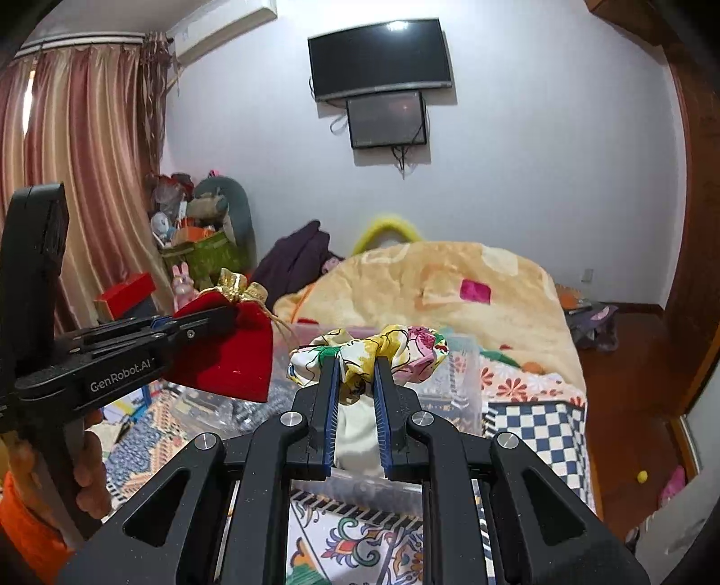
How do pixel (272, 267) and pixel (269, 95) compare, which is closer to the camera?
pixel (272, 267)

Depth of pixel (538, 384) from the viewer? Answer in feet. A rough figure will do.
1

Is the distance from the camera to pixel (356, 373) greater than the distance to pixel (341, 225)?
no

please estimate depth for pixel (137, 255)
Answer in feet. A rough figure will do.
5

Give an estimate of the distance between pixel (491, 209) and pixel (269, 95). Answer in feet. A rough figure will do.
5

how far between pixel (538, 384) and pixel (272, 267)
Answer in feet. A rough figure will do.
3

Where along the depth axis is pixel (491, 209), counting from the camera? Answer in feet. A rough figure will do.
4

